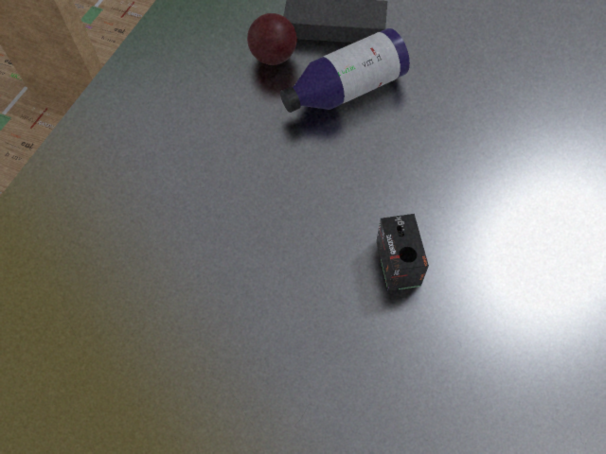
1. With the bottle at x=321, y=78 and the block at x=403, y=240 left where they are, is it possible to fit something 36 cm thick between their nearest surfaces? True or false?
false
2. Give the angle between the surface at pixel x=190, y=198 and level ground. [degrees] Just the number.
0
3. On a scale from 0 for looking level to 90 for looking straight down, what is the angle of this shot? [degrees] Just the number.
61
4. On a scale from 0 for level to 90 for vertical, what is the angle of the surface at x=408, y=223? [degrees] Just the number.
0
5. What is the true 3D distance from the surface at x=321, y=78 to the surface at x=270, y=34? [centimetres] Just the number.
10
